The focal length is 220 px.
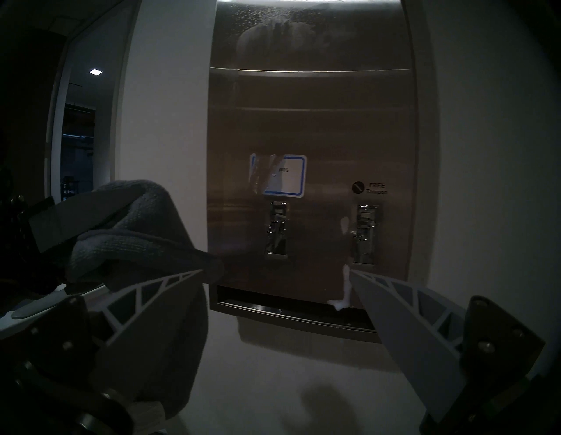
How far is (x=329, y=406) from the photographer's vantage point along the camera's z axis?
1.242ft

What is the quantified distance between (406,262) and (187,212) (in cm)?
39.4

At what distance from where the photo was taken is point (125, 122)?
46.2cm

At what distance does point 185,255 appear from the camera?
154mm

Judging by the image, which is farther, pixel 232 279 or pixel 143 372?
pixel 232 279

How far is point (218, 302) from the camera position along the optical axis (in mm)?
363

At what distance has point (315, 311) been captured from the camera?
0.32 metres

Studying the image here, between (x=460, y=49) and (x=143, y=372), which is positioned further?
(x=460, y=49)

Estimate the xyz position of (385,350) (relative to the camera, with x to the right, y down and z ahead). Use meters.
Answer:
(0.190, 0.236, 0.338)

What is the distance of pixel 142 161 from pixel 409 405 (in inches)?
30.07

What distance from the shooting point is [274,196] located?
31.2 centimetres

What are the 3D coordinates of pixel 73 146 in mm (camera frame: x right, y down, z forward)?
(-3452, -1184, 2987)

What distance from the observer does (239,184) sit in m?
0.33

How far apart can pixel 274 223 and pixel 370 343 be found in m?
0.27

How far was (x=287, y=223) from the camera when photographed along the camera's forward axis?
31.1 centimetres

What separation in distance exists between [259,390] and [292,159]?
484mm

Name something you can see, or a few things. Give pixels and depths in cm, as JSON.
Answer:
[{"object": "small ceiling light", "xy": [95, 72], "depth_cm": 212.5}]

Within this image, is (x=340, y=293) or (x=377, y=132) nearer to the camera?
(x=377, y=132)
